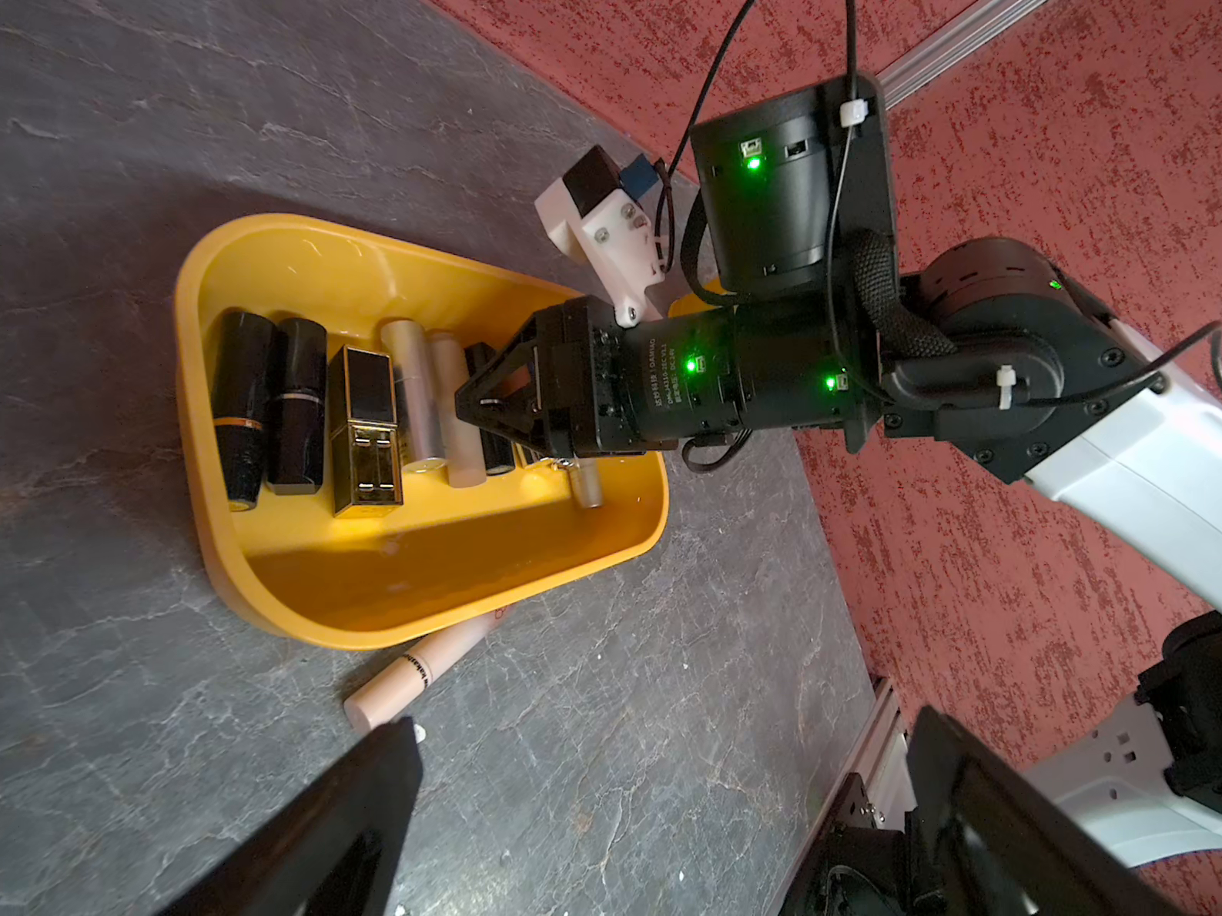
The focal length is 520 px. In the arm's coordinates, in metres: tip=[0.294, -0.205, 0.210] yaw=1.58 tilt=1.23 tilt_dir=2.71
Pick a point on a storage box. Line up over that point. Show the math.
Storage box: at (349, 583)
Going straight down, the gripper lands at: (271, 769)
Error right in the picture ≈ 0.006 m
Error up in the picture ≈ 0.070 m
Picture right, in the arm's axes = (cos(yaw), sin(yaw)) = (cos(1.58), sin(1.58)) = (-0.009, 1.000)
Picture up, in the arm's axes = (-sin(yaw), cos(yaw)) = (-1.000, -0.009)
Move = error right * picture right + error up * picture up = 0.006 * (-0.009, 1.000) + 0.070 * (-1.000, -0.009) = (-0.070, 0.005) m
Goal = tip + move = (0.294, -0.205) + (-0.070, 0.005) = (0.224, -0.200) m
Length of the move = sqrt((-0.070)^2 + 0.005^2) = 0.070 m
Lined up already (within 0.02 m)? 0.070 >= 0.02, so no
